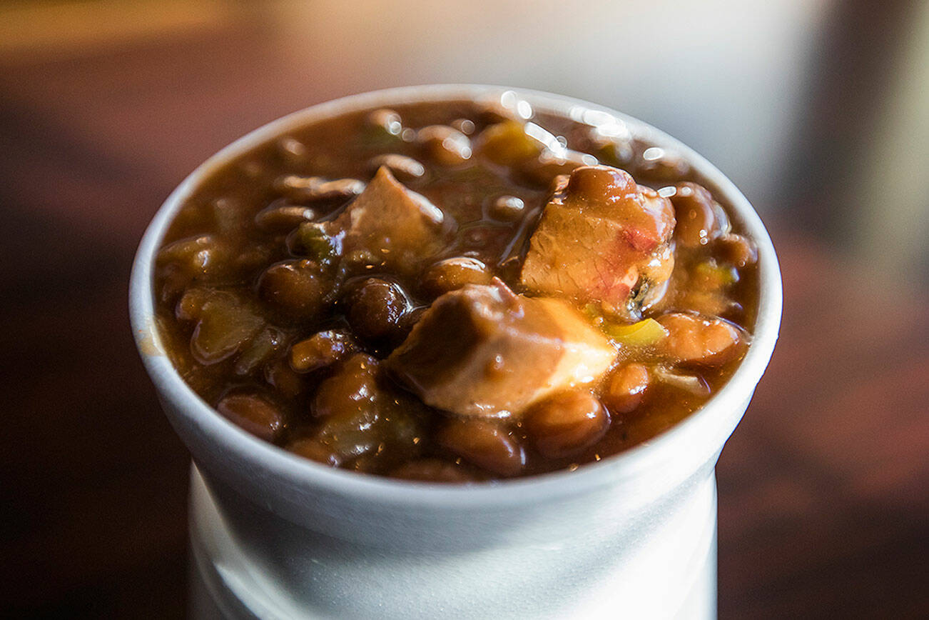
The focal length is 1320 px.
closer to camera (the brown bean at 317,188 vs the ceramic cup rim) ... the ceramic cup rim
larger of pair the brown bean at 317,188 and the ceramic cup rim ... the ceramic cup rim
